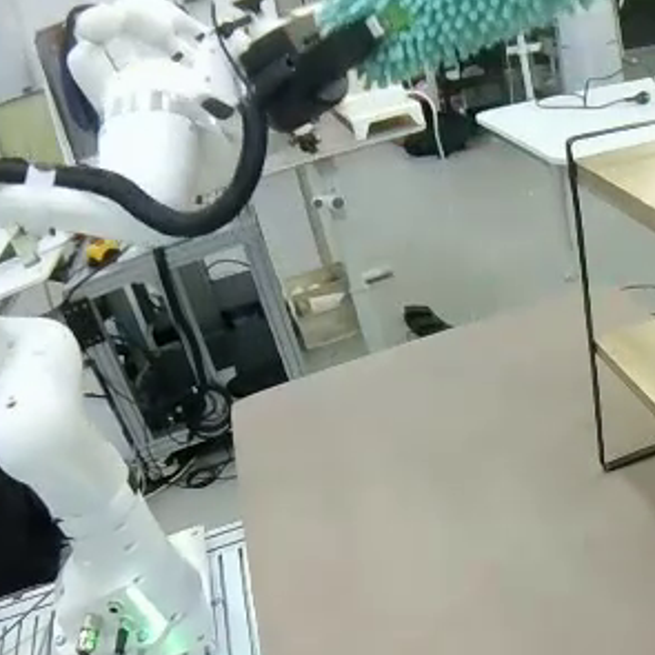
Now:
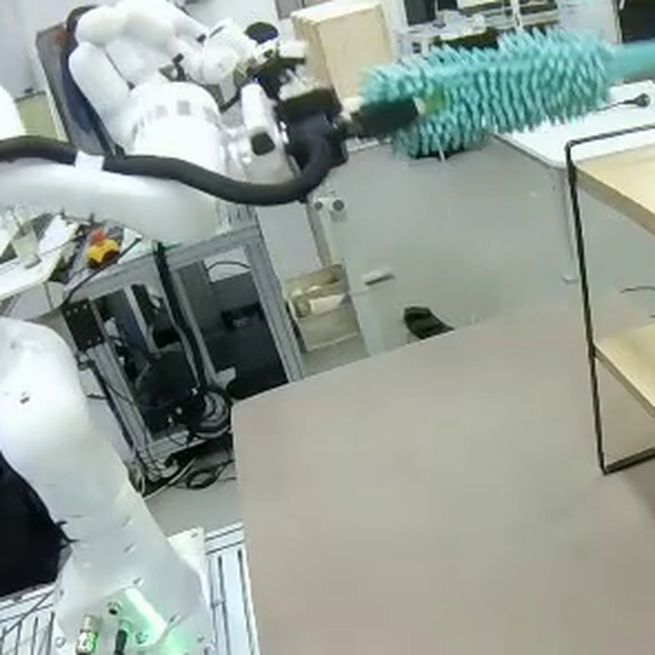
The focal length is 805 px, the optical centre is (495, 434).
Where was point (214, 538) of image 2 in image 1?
[215, 536]
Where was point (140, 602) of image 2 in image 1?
[141, 601]
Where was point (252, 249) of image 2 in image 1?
[251, 248]
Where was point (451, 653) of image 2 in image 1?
[452, 651]
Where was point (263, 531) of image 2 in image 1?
[261, 530]
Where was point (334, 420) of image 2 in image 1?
[334, 418]
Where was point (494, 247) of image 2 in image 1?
[494, 245]
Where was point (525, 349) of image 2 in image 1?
[525, 347]
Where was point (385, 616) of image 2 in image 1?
[386, 614]
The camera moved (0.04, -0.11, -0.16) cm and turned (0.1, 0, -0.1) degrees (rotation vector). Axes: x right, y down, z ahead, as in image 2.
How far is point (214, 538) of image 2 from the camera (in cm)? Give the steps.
Same point in image 1: (215, 536)
Lens distortion: too large to triangulate
Depth by eye ≈ 108.6 cm
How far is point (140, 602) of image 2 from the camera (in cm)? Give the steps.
Same point in image 1: (141, 601)
Lens distortion: too large to triangulate
Depth by eye ≈ 90.2 cm
